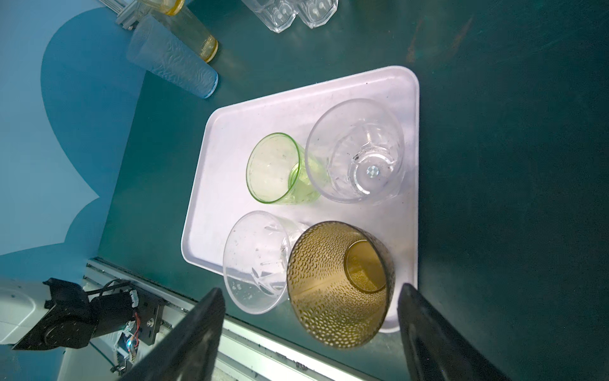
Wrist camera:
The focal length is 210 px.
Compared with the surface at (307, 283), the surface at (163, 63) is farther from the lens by 7.8 inches.
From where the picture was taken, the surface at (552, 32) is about 7.8 inches away.
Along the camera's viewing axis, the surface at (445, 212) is 8.2 inches out.
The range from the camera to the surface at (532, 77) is 7.8 inches.
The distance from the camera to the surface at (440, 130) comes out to 8.9 inches.
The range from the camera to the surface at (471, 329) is 7.1 inches.
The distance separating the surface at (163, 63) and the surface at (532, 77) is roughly 20.0 inches.
